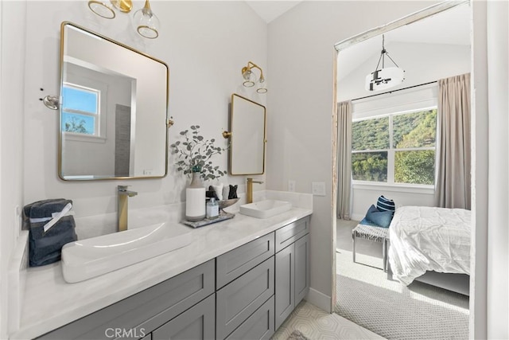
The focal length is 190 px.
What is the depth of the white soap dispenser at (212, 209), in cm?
134.8
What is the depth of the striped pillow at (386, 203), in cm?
294.2
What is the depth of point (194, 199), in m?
1.283
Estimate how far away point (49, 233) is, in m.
0.751
